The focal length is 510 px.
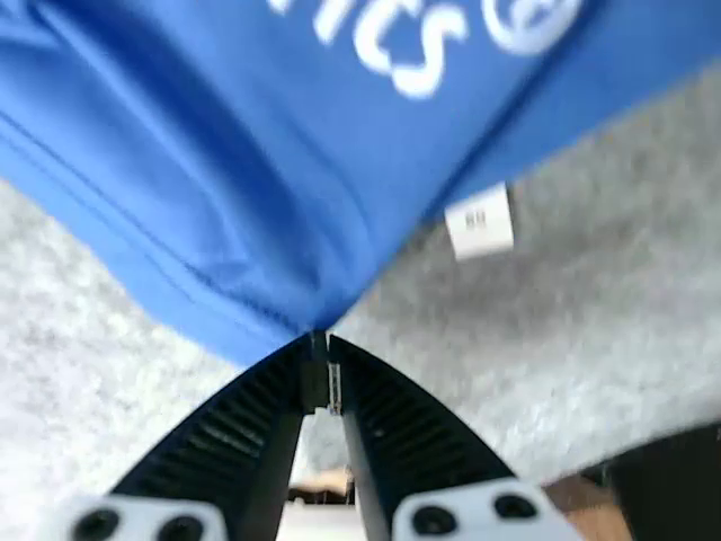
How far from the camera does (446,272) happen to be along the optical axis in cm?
14.9

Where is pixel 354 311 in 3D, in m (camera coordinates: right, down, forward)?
(0.002, 0.015, 0.157)

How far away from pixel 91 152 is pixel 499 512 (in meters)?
0.108

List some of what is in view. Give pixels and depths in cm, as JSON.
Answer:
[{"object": "small white tag", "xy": [479, 219], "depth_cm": 13.7}]

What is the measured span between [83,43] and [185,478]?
0.279ft

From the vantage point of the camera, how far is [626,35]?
107 millimetres

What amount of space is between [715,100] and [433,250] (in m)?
0.075

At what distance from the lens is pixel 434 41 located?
0.107 meters

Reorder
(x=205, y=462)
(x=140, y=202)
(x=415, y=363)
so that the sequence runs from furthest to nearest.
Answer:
(x=415, y=363)
(x=140, y=202)
(x=205, y=462)

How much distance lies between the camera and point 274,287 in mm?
136

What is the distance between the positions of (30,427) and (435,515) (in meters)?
0.164

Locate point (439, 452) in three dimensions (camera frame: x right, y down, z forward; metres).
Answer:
(0.016, 0.033, 0.089)

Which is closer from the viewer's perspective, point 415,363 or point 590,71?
point 590,71

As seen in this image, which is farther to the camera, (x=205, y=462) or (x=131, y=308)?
(x=131, y=308)

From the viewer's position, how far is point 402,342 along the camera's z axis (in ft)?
0.546

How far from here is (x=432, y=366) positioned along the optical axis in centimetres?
17.4

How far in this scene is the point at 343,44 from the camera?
10.6 cm

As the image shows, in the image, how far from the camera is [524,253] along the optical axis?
0.476ft
